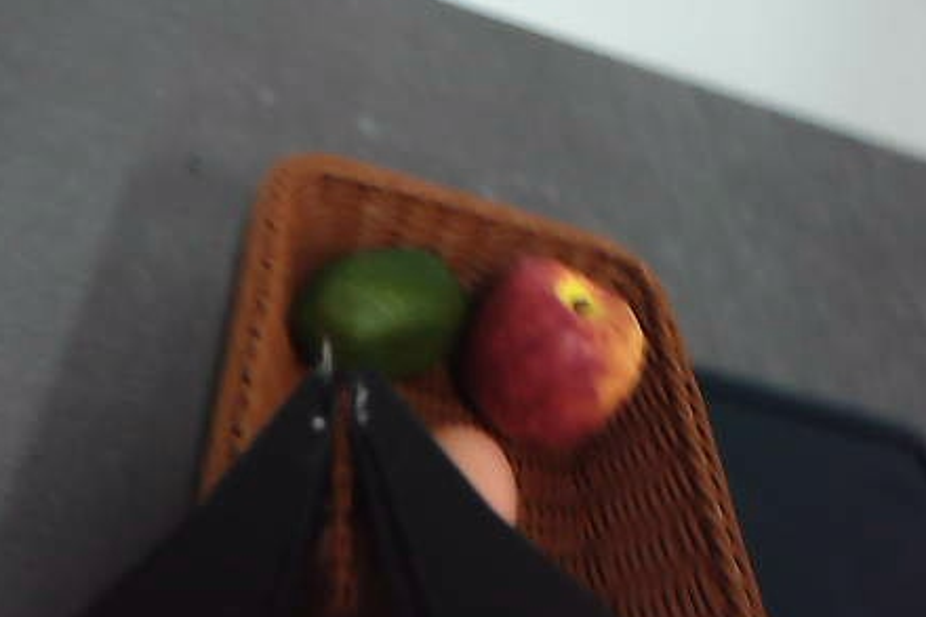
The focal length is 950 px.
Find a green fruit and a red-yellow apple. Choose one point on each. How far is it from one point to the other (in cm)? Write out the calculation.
Green fruit: pixel (388, 306), depth ≈ 38.1 cm
Red-yellow apple: pixel (556, 346), depth ≈ 37.7 cm
Difference in the image plane ≈ 6.8 cm
Depth difference = 38.1 − 37.7 = 0.4 cm
Straight-line distance = √(difference in the image plane² + depth difference²) = √(6.8² + 0.4²) = 6.8 cm
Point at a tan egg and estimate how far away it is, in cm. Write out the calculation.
Position in the image: (485, 453)
Edges: (454, 426), (517, 505)
Size in the image = √((517 − 454)² + (505 − 426)²) = 101 px
Actual size ≈ 3.6 cm
Depth = focal length × actual size / size in the image = 950 × 3.6 / 101 = 33.9 cm
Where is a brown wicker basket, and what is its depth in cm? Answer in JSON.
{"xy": [634, 514], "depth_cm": 38.1}
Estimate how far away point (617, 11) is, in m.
0.74
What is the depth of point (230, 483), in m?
0.10
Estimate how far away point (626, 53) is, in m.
0.77
